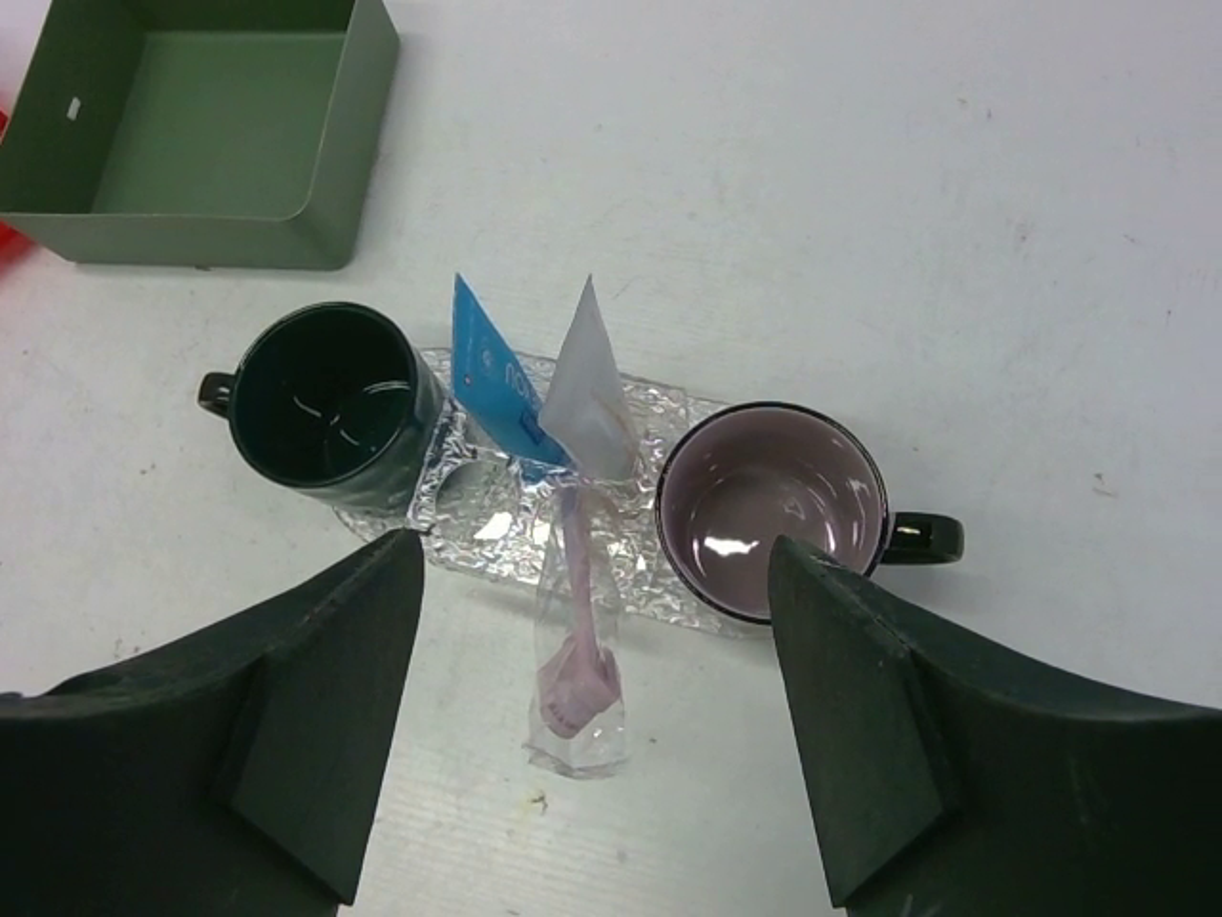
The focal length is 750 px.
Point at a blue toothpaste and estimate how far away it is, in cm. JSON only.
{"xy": [493, 390], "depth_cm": 27.6}
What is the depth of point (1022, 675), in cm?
7.9
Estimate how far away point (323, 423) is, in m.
0.401
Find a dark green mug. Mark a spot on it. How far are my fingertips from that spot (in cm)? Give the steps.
Where the fingertips would meet: pixel (592, 550), depth ≈ 14.9 cm
Dark green mug: pixel (329, 402), depth ≈ 39.9 cm
Ahead = object depth - fingertip depth = 39.9 - 14.9 = 25.0 cm
Right of the fingertips ≈ -14.5 cm
Down from the fingertips ≈ -4.7 cm
Total distance = sqrt(ahead^2 + right^2 + down^2) = sqrt(25.0^2 + (-14.5)^2 + (-4.7)^2) = 29.3 cm
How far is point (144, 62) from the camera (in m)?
0.516
